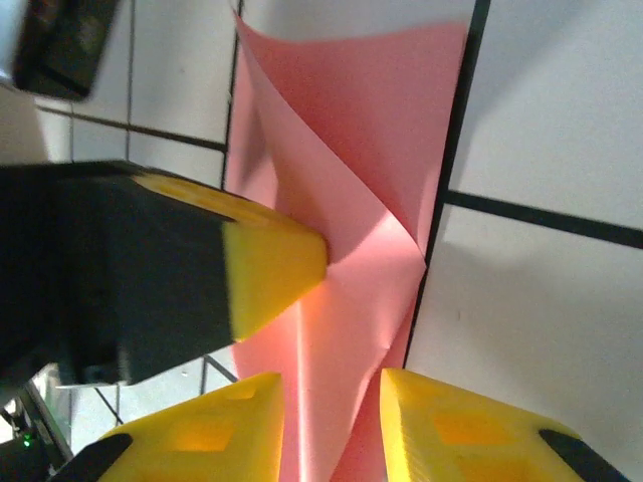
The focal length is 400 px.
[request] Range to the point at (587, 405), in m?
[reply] 0.088 m.
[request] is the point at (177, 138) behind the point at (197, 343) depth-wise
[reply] Yes.
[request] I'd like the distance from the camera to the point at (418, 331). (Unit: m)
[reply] 0.115 m.
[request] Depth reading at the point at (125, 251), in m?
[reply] 0.103 m.
